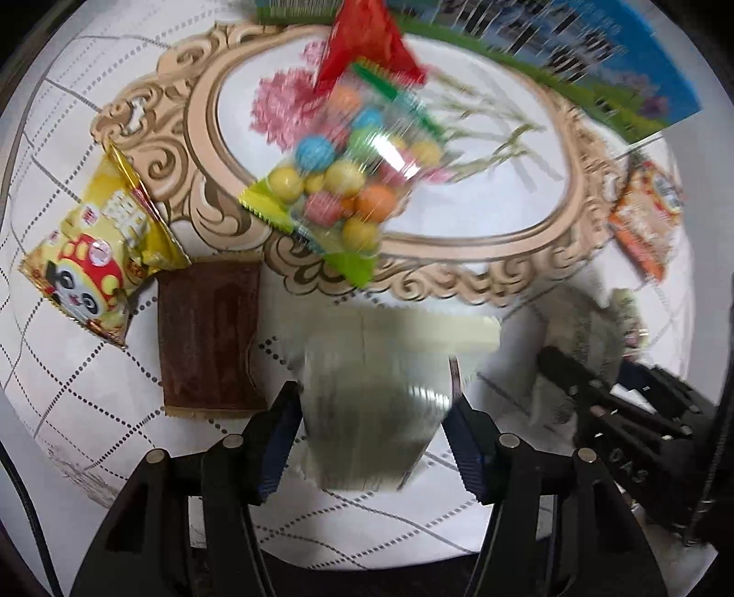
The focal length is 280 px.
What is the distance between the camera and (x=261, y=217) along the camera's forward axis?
12.1cm

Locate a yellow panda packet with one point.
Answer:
(101, 248)

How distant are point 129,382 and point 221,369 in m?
0.062

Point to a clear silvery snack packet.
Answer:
[380, 391]

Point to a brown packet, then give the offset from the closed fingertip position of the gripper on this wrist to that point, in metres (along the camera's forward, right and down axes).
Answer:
(209, 335), offset (-0.009, -0.076, -0.022)

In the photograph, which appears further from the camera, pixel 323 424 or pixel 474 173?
pixel 474 173

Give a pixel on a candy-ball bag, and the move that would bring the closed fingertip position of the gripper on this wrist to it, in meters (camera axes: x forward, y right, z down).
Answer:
[348, 188], offset (-0.012, -0.008, -0.089)

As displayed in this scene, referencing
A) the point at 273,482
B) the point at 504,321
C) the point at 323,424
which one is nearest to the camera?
the point at 273,482

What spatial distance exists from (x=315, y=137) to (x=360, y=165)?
0.026 metres

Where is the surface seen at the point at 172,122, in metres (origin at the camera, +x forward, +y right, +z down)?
(0.095, -0.100, -0.096)

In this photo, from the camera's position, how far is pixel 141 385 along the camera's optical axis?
11.4 centimetres

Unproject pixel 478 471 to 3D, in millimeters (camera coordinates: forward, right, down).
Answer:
(67, 32, 47)

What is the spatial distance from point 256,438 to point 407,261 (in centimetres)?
9.9

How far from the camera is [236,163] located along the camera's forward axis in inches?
4.41

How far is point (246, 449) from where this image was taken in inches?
2.75

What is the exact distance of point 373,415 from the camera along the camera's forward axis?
0.091m

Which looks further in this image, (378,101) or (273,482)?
(378,101)

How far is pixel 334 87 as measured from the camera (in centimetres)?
10.7

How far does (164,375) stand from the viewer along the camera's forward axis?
0.386 feet

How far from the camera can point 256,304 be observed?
0.414 ft

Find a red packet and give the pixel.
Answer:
(362, 41)

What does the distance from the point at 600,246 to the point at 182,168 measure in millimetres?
257
